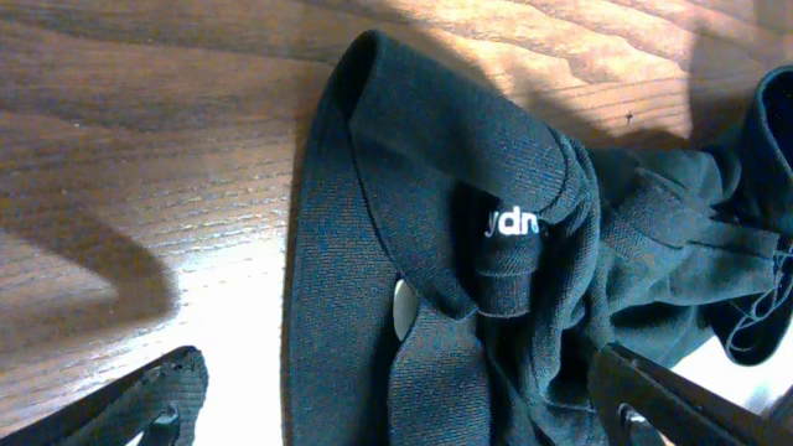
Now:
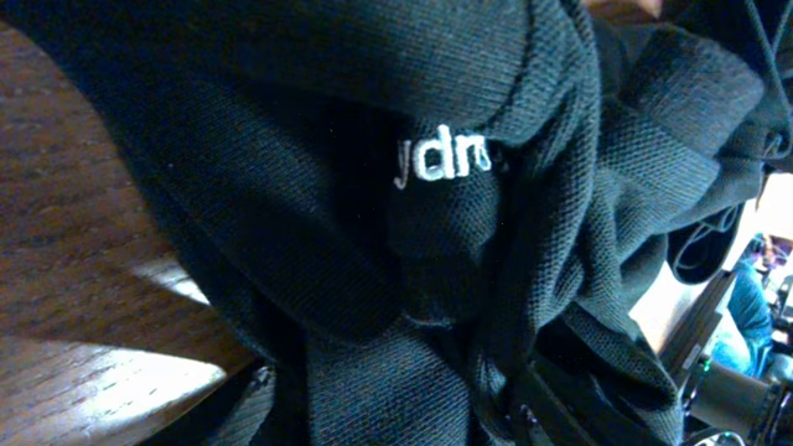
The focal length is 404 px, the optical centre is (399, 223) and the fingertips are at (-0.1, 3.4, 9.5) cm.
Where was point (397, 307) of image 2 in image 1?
[472, 304]
